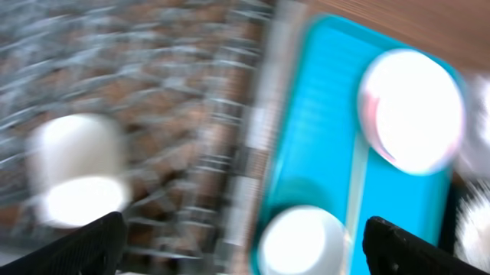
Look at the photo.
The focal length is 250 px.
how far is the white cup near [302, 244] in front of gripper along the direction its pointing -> 18.3 cm in the pointing direction.
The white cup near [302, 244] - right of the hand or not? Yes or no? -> Yes.
